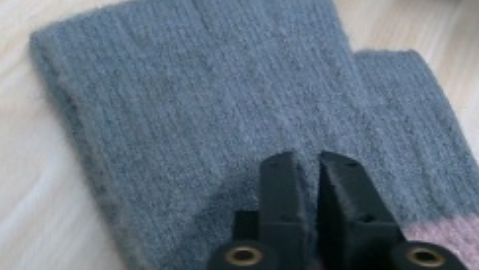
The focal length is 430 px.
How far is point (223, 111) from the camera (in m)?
0.126
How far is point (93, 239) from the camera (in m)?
0.121
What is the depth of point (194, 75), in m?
0.132
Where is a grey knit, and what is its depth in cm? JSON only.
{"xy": [204, 77], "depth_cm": 13.2}
